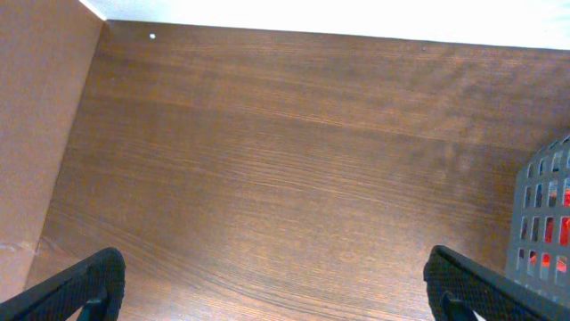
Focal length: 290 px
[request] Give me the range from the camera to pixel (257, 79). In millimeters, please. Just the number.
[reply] 468
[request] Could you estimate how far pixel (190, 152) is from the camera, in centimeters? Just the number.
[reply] 46.5
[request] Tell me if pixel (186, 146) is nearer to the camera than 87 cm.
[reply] yes
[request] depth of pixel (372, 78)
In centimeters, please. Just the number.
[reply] 43.7
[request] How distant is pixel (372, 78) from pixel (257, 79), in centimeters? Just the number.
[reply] 18.0
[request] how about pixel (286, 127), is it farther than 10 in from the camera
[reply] yes
